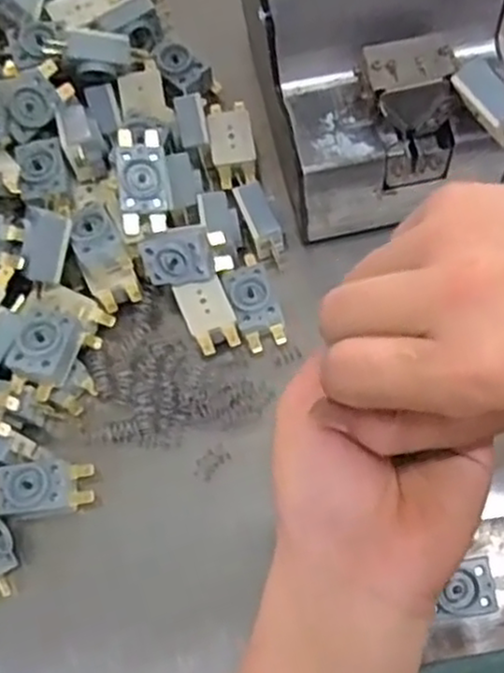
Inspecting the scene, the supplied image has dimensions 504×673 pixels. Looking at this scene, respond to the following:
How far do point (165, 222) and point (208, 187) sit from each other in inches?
1.47

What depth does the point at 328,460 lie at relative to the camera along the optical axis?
24.6 centimetres

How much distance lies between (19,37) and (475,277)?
1.260 ft

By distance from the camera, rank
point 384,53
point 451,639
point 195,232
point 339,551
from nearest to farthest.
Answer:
point 339,551, point 451,639, point 384,53, point 195,232

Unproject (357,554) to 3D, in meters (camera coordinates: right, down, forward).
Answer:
(0.037, 0.076, 0.237)

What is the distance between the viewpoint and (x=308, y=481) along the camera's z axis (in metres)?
0.245

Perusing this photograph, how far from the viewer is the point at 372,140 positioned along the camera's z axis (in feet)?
1.235

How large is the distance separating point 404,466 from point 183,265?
0.199 metres

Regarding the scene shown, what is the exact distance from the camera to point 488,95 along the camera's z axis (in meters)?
0.340

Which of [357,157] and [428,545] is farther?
[357,157]

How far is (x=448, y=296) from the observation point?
0.643 feet

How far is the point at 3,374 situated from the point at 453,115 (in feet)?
0.910

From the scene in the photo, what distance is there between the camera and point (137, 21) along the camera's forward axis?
0.496 meters

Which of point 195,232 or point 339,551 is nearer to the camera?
point 339,551

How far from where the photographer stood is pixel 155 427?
40.4 centimetres

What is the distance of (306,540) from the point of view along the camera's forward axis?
0.242m

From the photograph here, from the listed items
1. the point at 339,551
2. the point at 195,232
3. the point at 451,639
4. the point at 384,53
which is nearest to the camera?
the point at 339,551

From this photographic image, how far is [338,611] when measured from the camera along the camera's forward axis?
0.235 metres

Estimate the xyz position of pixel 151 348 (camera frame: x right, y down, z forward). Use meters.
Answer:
(-0.055, 0.008, 0.421)

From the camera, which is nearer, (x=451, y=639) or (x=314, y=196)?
(x=451, y=639)

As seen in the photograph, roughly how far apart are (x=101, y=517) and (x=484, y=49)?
335 millimetres

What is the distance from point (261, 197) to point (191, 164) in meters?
0.049

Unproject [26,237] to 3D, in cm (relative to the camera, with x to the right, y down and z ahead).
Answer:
(-11.8, -5.1, 41.0)
